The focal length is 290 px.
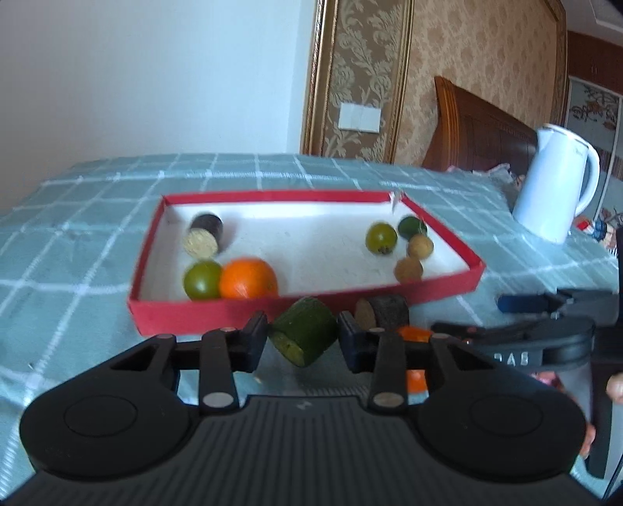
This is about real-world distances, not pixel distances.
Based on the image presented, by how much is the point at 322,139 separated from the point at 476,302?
762mm

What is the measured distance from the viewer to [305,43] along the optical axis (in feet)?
2.396

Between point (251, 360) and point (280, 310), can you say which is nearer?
point (251, 360)

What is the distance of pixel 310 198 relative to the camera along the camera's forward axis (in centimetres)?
36.5

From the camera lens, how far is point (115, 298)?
0.203m

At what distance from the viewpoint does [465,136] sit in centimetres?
110.2

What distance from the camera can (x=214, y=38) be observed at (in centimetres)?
66.2

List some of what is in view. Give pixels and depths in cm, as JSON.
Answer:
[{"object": "green chunk", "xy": [305, 335], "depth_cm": 13.3}]

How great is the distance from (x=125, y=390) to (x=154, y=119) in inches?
34.27

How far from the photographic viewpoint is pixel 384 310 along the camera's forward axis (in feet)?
0.612

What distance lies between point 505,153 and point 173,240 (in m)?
1.793

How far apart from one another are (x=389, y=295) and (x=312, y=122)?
2.492ft

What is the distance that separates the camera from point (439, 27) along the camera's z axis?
898 millimetres

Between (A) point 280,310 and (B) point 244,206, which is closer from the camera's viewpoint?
(A) point 280,310

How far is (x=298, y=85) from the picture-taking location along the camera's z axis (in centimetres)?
80.8

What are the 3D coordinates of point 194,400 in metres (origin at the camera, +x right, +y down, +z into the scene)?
(-0.063, 0.089, 0.143)

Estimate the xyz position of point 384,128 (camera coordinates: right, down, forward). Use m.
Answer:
(0.298, -0.432, 0.976)

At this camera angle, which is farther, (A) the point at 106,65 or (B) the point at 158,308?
(A) the point at 106,65
